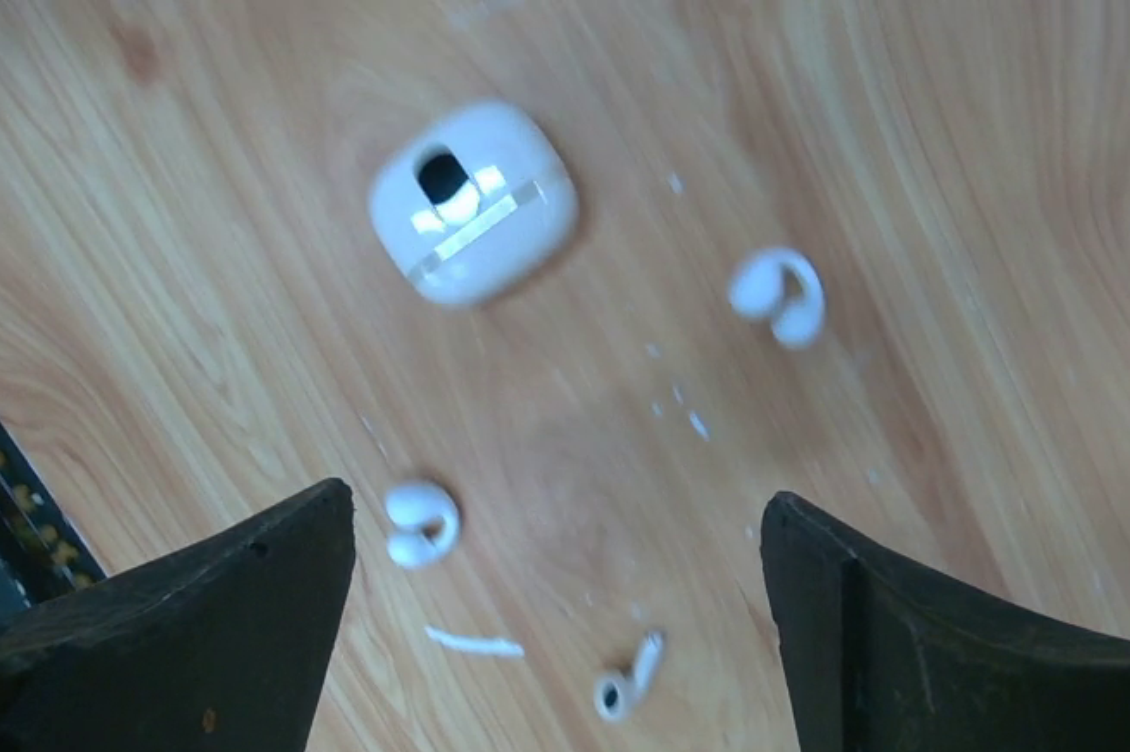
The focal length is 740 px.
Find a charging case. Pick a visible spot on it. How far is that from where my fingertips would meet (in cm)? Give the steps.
Where the fingertips would meet: at (556, 499), depth ≈ 14.9 cm
Charging case: at (473, 199), depth ≈ 19.1 cm
Ahead = object depth − fingertip depth = 19.1 − 14.9 = 4.2 cm
Right of the fingertips ≈ -2.3 cm
Down from the fingertips ≈ -7.2 cm
Straight-line distance = √(ahead² + right² + down²) = √(4.2² + (-2.3)² + (-7.2)²) = 8.6 cm
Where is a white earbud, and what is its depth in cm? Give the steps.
Pixel: (763, 302)
Opposite edges: (742, 265), (821, 320)
Size in the image = √((821 − 742)² + (320 − 265)²) = 96 px
Actual size ≈ 2.7 cm
Distance from the camera = focal length × actual size / size in the image = 740 × 2.7 / 96 = 20.8 cm
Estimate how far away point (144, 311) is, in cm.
23.6
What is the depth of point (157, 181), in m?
0.225
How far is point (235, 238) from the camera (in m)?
0.227
